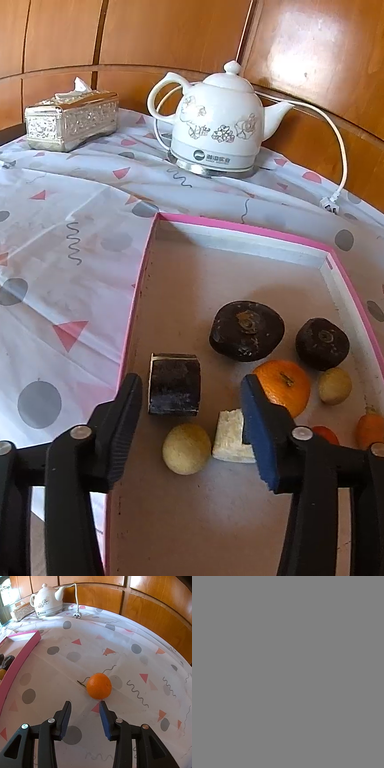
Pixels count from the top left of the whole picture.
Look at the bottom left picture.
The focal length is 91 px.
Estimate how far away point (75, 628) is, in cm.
24.4
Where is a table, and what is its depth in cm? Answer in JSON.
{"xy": [131, 667], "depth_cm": 18.4}
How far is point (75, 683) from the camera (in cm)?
16.0
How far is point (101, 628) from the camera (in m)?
0.228
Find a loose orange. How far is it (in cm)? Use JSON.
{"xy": [99, 686], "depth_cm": 12.7}
